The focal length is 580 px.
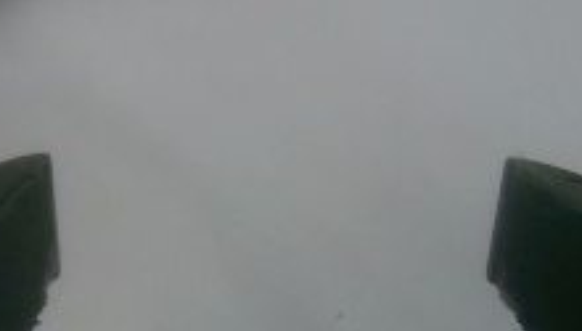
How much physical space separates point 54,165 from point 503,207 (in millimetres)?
200

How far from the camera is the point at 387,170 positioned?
0.821ft

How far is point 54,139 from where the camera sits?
9.94 inches

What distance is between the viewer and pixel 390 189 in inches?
9.60

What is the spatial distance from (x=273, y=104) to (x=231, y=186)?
2.01 inches

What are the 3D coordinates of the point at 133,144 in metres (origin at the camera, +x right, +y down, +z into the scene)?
(-0.071, -0.010, 0.253)

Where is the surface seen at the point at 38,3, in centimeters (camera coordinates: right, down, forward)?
(-14.6, -9.3, 31.3)

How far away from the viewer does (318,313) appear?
0.209 meters

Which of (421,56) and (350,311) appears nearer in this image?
(350,311)

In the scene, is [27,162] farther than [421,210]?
No

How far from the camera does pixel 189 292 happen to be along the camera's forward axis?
0.693 ft

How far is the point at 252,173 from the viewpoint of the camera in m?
0.246

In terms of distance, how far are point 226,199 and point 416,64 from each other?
0.397 ft

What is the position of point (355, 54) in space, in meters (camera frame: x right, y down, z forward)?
(0.032, -0.056, 0.295)

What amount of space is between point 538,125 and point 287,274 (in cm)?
13.4

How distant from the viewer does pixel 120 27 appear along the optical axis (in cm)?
30.3

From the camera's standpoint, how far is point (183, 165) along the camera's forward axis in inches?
9.72

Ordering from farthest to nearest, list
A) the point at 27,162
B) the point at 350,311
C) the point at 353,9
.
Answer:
the point at 353,9 → the point at 350,311 → the point at 27,162

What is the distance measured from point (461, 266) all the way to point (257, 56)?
14.0cm

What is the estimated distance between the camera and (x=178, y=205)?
0.770 feet

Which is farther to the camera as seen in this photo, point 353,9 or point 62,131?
point 353,9

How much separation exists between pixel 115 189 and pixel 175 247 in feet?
0.131

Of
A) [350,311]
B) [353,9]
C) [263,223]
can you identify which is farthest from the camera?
[353,9]
